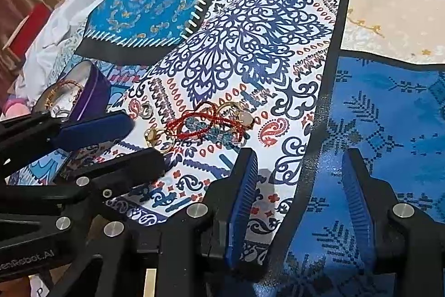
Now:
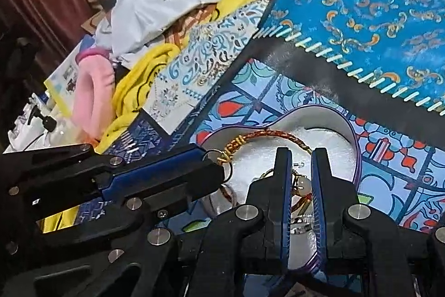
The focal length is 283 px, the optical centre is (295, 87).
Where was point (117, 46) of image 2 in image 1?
[30, 94]
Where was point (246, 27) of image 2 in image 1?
[77, 40]
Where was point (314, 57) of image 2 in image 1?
[100, 41]
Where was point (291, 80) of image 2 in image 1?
[88, 59]
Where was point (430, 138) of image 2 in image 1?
[150, 61]
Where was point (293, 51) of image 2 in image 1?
[90, 42]
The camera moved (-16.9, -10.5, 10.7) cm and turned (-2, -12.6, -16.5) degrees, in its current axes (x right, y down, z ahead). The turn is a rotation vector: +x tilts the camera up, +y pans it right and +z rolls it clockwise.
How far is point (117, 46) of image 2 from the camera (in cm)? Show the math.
In image 1: (30, 94)
Lens distortion: too large to triangulate
Depth ~ 58.5 cm
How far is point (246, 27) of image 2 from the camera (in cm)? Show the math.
In image 1: (77, 40)
Lens distortion: too large to triangulate
Depth ~ 28.2 cm
